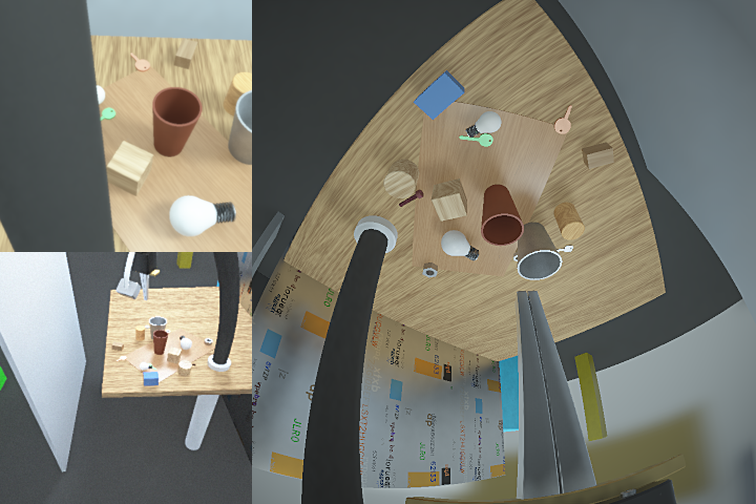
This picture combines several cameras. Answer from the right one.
The bulb seen at x=485, y=124: left or right of the hand? -> Left.
The cylinder seen at x=401, y=179 is on the left or the right of the end effector? -> Left.
Where is the key seen at x=481, y=140 left-right relative to the gripper fingers, and how far, in cm? -> 1.6 centimetres to the left.
